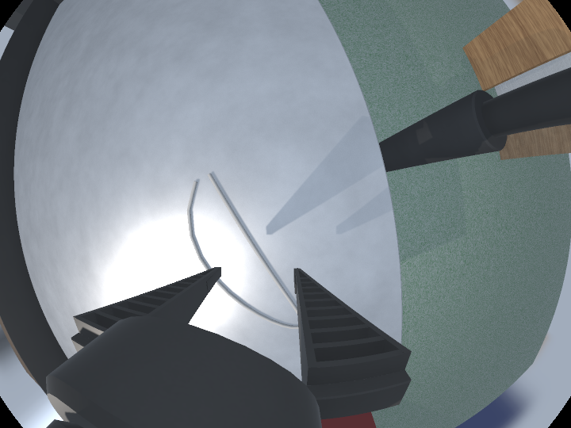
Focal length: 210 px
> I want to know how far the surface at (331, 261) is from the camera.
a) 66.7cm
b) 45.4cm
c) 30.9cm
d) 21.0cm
d
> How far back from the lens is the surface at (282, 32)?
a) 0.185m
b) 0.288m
a
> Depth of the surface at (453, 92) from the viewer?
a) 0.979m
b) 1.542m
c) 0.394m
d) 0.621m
a
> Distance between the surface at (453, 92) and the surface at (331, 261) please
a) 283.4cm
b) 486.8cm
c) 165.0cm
c
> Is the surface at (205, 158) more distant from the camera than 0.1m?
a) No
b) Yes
b
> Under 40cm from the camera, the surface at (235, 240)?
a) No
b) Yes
b
